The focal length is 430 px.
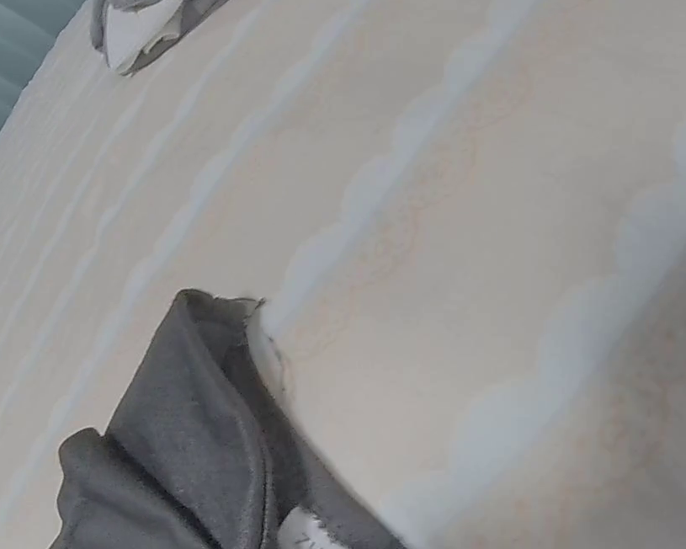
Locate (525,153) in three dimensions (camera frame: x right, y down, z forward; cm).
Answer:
(4.9, -3.3, 12.0)

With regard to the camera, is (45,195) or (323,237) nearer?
(323,237)

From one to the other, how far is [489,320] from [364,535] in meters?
0.058

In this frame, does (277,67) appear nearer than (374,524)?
No

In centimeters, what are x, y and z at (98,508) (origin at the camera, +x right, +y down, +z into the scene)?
(-8.3, 7.8, 11.9)

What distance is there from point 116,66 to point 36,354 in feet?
0.768

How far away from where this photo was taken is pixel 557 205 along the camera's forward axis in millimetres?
109

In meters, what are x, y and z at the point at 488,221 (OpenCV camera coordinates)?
(0.037, -0.014, 0.116)

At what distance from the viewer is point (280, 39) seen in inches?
8.53

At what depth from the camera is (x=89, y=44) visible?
0.541m

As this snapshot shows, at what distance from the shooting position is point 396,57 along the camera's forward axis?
16.4 cm

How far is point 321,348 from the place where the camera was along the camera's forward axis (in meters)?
0.124

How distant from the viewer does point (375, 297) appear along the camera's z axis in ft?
0.402

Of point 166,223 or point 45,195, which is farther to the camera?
point 45,195

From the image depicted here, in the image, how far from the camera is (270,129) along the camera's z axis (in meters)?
0.185

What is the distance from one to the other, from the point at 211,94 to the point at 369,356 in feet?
0.594

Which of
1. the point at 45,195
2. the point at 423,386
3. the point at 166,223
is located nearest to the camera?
the point at 423,386

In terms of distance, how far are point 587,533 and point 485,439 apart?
2.9 centimetres

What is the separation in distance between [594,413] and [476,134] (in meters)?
0.082

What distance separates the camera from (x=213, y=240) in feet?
0.562

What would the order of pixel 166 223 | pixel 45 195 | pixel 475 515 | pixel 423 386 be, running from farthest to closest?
pixel 45 195, pixel 166 223, pixel 423 386, pixel 475 515

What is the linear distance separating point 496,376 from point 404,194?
0.060 m

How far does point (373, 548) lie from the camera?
0.088 metres
